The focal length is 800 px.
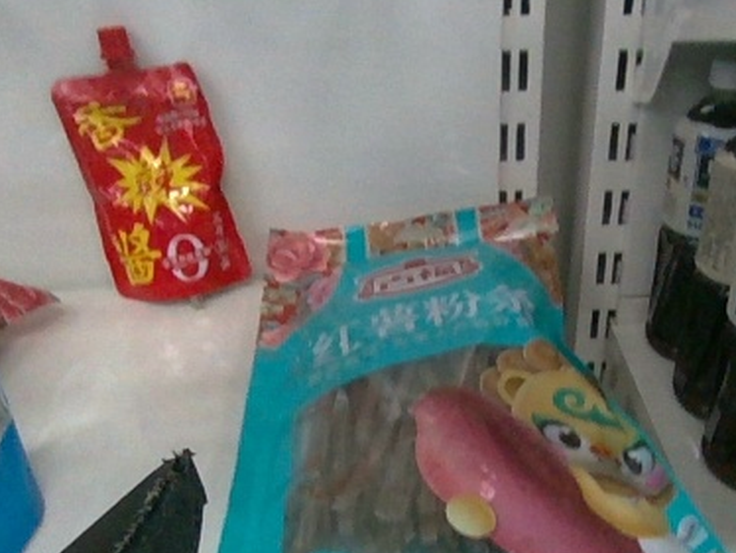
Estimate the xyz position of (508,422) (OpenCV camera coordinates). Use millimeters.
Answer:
(61, 64, 337)

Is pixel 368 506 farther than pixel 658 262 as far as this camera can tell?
No

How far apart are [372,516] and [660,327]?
1.040 ft

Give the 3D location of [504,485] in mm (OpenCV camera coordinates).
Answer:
(54, 82, 302)

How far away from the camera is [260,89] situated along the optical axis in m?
0.518

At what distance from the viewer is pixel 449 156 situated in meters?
0.541

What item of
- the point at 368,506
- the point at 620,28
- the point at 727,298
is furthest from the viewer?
the point at 620,28

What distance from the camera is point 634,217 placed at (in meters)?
0.560

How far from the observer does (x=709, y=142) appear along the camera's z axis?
1.531 ft

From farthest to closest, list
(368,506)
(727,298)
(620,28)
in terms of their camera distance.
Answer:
1. (620,28)
2. (727,298)
3. (368,506)

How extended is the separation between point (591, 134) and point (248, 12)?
0.238 m

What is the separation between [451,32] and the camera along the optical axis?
506 millimetres

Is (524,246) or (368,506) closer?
(368,506)

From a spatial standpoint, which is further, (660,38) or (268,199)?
(268,199)

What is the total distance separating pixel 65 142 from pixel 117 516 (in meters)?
0.491

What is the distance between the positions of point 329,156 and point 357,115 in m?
0.033

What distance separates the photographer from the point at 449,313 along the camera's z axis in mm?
418

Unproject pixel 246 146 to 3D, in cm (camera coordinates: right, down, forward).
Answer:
(-7.8, -8.5, 53.4)

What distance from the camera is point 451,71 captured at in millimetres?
516

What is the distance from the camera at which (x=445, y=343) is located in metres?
0.394

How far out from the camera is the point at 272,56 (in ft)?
1.670

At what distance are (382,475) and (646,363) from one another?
0.294 meters

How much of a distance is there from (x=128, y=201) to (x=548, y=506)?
1.145ft
